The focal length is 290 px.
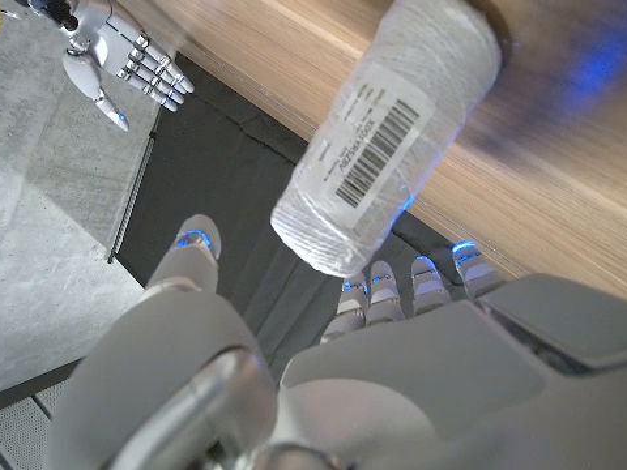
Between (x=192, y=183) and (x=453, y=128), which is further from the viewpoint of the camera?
(x=192, y=183)

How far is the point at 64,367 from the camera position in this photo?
4.707 ft

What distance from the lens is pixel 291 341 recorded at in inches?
39.03

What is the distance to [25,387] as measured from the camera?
1.264 meters

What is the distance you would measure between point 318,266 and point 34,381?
190.5 centimetres

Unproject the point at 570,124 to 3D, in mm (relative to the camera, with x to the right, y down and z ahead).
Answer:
(105, -41, 126)

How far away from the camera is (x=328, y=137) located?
11.5 centimetres

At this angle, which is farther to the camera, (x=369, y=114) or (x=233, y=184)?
(x=233, y=184)

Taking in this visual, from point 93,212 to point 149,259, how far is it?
26.7 cm

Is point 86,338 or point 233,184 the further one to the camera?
point 86,338

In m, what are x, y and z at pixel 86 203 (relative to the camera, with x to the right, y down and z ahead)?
(-0.877, -0.113, 1.085)

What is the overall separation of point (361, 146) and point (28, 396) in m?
1.887

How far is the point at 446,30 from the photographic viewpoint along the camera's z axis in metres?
0.102

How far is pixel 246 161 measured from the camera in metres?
1.010

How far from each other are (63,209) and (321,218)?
1.291m

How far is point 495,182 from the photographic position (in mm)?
229

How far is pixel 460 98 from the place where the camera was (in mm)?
108

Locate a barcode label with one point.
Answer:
(375, 137)
